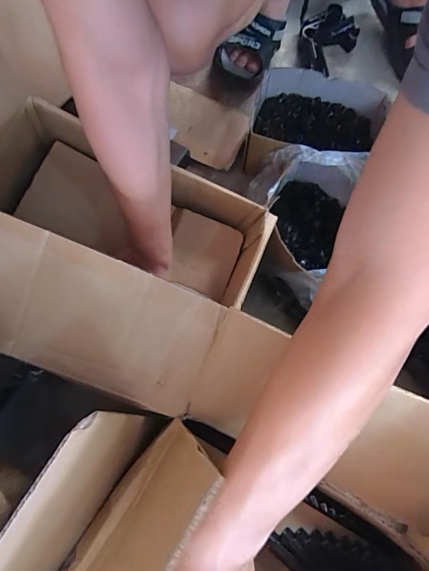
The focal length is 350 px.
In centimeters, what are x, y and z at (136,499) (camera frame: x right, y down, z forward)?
(-7.6, 21.0, 33.9)

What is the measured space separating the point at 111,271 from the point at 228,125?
43.2 cm

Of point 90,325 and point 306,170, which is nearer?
point 90,325

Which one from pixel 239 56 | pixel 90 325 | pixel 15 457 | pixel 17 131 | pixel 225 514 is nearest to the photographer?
pixel 225 514

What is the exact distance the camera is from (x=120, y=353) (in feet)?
1.18

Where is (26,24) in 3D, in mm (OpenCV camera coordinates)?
(-238, -331, 437)

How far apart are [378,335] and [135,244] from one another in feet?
1.06

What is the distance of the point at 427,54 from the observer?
0.507 ft

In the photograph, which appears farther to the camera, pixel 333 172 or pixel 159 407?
pixel 333 172

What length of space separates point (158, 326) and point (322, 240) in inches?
13.21

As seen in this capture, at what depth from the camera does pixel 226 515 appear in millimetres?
245

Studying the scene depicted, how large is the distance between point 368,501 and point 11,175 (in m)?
0.54

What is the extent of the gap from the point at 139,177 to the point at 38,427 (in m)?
0.40

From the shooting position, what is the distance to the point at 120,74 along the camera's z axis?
28.0 cm

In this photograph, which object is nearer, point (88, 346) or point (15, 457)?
point (88, 346)

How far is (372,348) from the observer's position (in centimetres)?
19.2

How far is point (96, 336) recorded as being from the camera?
0.35 meters

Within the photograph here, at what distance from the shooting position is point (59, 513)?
29.3 centimetres

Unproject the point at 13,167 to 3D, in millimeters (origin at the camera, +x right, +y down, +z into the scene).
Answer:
(-246, -144, 423)

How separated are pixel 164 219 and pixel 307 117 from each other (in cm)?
36.0

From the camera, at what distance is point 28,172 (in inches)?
17.76

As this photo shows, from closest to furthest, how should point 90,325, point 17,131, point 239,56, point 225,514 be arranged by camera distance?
point 225,514
point 90,325
point 17,131
point 239,56

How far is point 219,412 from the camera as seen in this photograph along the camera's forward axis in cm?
36.3
